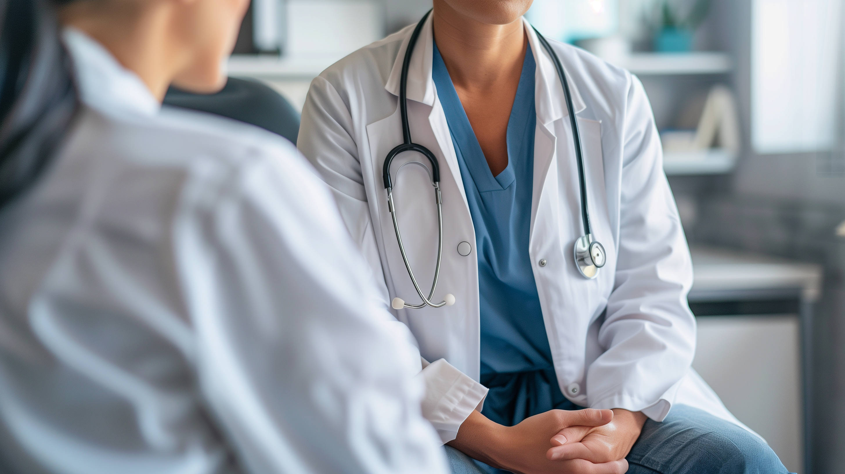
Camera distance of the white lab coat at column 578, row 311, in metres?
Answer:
roughly 1.003 m
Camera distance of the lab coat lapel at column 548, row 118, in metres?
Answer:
roughly 1.034 m
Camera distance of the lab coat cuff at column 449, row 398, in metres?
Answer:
roughly 0.937 m
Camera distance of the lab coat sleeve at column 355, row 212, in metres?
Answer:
roughly 1.001 m
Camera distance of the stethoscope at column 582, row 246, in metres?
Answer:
roughly 1.004 m
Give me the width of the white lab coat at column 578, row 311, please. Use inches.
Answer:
roughly 19.7 in
